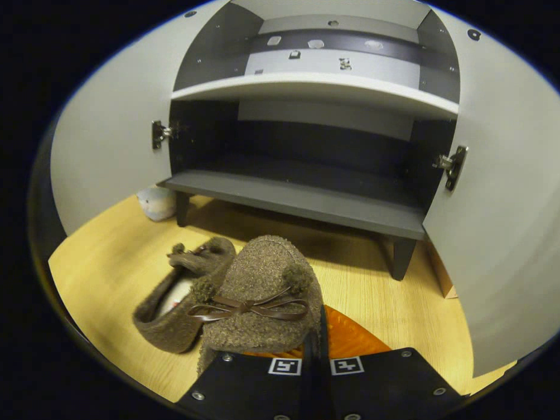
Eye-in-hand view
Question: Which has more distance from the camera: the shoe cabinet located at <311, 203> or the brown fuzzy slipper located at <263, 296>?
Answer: shoe cabinet

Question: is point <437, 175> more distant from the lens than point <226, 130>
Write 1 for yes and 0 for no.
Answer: 0

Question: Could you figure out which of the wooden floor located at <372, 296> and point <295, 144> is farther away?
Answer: point <295, 144>

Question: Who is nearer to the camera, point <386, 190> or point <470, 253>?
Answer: point <470, 253>

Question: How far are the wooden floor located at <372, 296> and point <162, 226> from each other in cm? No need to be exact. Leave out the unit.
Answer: 47

